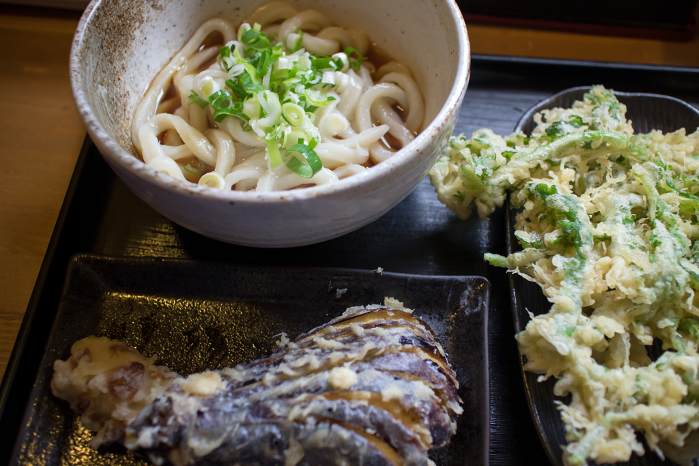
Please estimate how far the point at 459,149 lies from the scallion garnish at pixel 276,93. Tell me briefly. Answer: Best guess: 0.083 m.
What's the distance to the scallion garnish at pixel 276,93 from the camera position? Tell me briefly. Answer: Roughly 0.242 m.
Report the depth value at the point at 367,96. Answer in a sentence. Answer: I'd estimate 0.258 m.
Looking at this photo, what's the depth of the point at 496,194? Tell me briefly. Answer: Depth: 0.248 m.
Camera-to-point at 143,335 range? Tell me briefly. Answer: Estimated at 0.234 m.
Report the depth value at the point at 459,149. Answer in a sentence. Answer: That's 0.262 m.
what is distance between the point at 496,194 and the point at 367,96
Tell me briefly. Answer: About 0.069 m apart.
